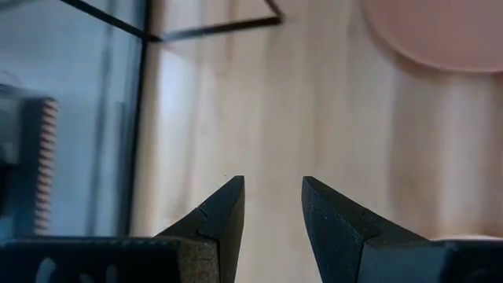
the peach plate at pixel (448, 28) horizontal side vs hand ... Right.
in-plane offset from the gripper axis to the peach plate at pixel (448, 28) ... Right 163 millimeters, then up 75 millimeters.
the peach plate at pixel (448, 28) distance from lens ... 224 millimeters.
